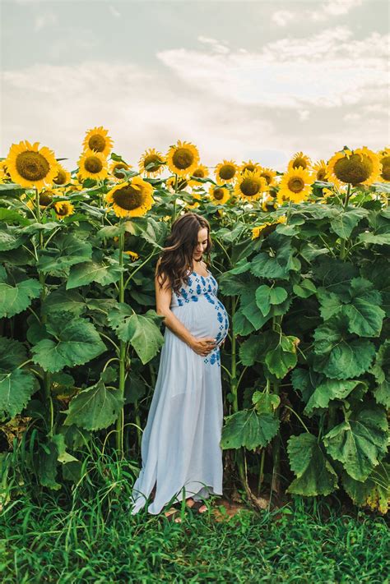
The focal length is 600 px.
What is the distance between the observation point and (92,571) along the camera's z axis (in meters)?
2.83

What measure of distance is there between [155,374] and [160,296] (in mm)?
593

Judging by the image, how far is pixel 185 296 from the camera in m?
3.65

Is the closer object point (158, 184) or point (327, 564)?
point (327, 564)

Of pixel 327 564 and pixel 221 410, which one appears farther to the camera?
pixel 221 410

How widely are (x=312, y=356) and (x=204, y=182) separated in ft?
4.70

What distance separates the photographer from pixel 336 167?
348 cm

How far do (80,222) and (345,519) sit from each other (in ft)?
8.05

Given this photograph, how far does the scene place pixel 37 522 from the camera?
11.1ft

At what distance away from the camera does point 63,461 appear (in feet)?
10.8

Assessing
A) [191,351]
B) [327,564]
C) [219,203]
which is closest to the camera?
[327,564]

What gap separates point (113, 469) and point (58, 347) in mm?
825

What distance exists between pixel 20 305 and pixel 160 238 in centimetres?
97

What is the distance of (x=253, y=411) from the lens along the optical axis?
3648 mm

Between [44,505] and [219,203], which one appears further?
[219,203]

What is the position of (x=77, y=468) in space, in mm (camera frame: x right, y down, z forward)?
(-676, 1020, 3482)

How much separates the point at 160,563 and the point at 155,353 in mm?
1051

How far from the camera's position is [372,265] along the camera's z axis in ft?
12.0

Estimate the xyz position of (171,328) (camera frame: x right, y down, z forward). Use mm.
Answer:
(-139, 215, 3590)

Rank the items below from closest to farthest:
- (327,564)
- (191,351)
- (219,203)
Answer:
1. (327,564)
2. (191,351)
3. (219,203)

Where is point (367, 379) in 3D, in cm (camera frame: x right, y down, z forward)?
(103, 52, 362)

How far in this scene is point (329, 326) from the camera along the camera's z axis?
11.6ft

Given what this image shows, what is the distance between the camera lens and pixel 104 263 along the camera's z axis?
11.5 feet
